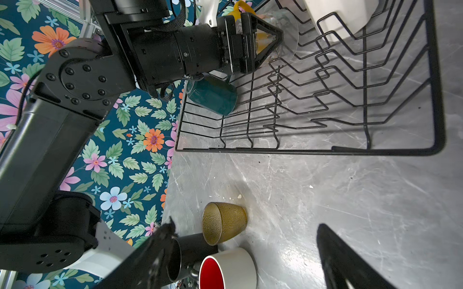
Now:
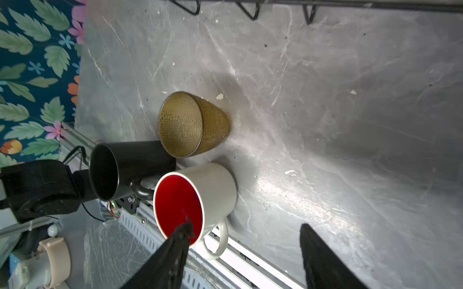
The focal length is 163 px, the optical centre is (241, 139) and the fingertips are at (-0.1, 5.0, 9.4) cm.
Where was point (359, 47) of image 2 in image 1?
[306, 158]
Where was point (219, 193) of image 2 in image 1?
[241, 275]
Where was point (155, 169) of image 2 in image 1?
[204, 254]
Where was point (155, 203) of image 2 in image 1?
[200, 284]
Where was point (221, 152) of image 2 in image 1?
[244, 237]
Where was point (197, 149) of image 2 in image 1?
[220, 238]
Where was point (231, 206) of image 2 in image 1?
[253, 288]
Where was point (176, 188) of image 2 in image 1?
[211, 270]
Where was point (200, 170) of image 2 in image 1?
[229, 253]
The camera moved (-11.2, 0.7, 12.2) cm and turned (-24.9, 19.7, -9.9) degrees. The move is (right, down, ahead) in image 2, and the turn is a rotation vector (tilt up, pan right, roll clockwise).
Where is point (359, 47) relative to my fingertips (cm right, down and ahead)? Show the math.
Match in image 1: (306, 158)
Lens distortion: small
Without the rotation = (306, 158) rotated by (24.9, -19.7, 9.9) degrees = (250, 92)
Disparity in x = 250 - 359 = -109 px
Pixels from centre = 250 - 241 = 9 px
Depth = (focal length × move right - pixels from centre × move ahead) / disparity = (163 × (-11.2) - 9 × 12.2) / (-109) = (-1825.6 - 109.8) / (-109) = -1935.4 / (-109) = 17.8 cm
Right of the camera ≈ 12.9 cm
Down from the camera ≈ -9.5 cm
From the fingertips = (right, down, depth) - fingertips = (12.9, -9.5, 17.8) - (-0.1, 5.0, 9.4) = (13.0, -14.5, 8.4) cm
Between the fingers? no
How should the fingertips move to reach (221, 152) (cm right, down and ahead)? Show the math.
Match in image 1: (244, 237)
Lens distortion: small
Without the rotation = (244, 237) rotated by (24.9, -19.7, 9.9) degrees = (179, 154)
Disparity in x = 179 - 221 = -42 px
Pixels from centre = 179 - 241 = -62 px
Depth = (focal length × move right - pixels from centre × move ahead) / disparity = (163 × (-11.2) - (-62) × 12.2) / (-42) = (-1825.6 - (-756.4)) / (-42) = -1069.2 / (-42) = 25.5 cm
Right of the camera ≈ -3.2 cm
Down from the camera ≈ 1.9 cm
From the fingertips = (right, down, depth) - fingertips = (-3.2, 1.9, 25.5) - (-0.1, 5.0, 9.4) = (-3.1, -3.1, 16.1) cm
Between the fingers? no
